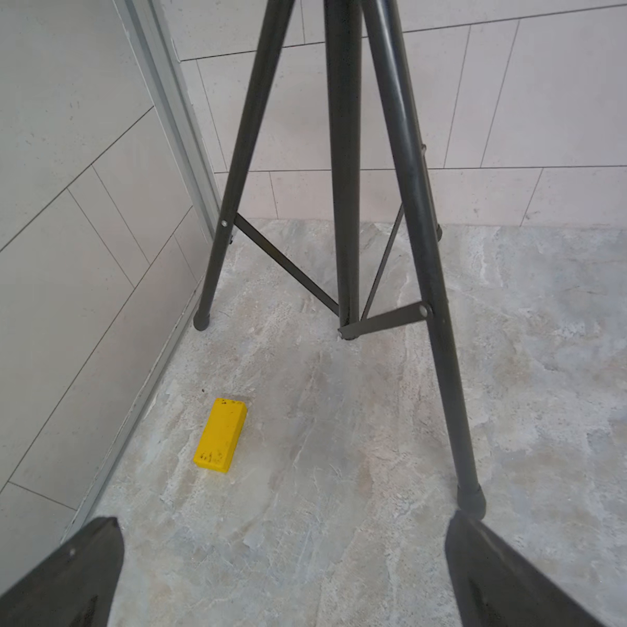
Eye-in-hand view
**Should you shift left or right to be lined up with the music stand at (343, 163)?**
right

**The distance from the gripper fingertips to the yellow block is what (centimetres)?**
23.4

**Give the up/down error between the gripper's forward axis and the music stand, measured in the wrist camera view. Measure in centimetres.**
7.5 up

